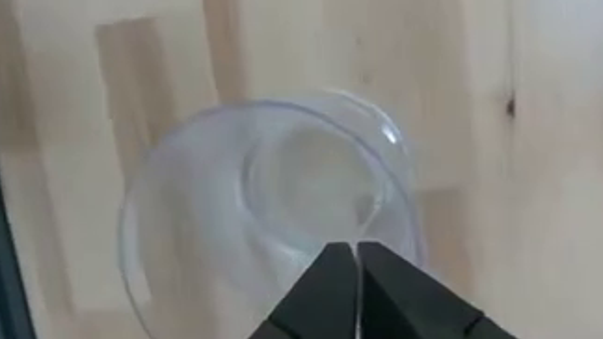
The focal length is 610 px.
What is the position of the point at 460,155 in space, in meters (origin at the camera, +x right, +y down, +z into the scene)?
(0.054, -0.005, 0.207)

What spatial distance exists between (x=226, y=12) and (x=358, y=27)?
0.047m

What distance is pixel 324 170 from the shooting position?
21.3 cm

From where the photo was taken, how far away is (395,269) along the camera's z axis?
0.302 ft

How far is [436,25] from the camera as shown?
20.0 centimetres

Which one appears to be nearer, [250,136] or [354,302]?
[354,302]

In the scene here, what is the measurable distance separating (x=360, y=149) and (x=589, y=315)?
98 millimetres

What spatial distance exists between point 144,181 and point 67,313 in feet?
0.222

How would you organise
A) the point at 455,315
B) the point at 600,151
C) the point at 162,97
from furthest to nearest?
the point at 162,97
the point at 600,151
the point at 455,315

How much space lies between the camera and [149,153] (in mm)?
227

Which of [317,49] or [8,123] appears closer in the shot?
[317,49]

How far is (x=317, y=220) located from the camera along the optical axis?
21.8cm

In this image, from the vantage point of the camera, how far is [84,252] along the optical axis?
0.787 ft

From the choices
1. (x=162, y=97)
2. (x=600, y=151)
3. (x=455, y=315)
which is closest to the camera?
(x=455, y=315)

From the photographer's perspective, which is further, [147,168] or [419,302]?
[147,168]

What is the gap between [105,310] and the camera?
24.3cm

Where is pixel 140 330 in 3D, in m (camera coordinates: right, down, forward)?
(-0.065, 0.065, 0.243)

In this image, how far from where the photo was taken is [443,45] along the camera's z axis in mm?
201

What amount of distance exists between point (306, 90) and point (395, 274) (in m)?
0.130

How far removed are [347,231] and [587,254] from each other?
8.2 centimetres

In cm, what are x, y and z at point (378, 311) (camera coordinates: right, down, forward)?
(1.1, 2.0, 8.5)

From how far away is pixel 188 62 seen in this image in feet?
0.712

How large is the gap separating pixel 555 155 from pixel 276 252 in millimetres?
102
